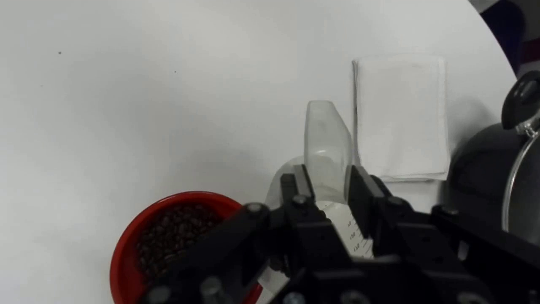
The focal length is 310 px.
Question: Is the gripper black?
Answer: Yes, the gripper is black.

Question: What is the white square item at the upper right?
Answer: A folded cloth or napkin.

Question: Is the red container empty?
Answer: No, it isn't.

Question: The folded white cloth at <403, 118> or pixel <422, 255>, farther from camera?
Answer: folded white cloth at <403, 118>

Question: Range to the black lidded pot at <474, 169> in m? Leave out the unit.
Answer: 0.43

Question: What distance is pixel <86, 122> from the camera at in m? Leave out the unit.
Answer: 0.34

